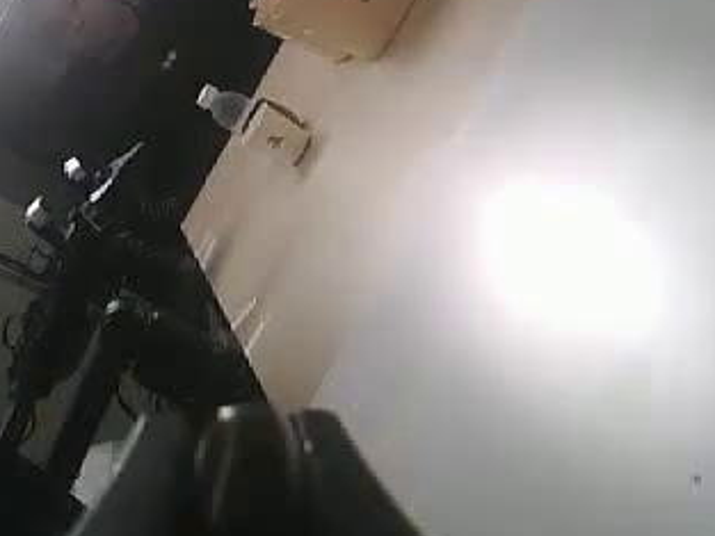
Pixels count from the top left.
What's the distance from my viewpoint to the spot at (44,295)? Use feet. about 4.6ft
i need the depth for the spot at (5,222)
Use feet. about 9.7ft
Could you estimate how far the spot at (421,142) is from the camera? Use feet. about 4.0ft
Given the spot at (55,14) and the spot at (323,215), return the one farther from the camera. the spot at (55,14)
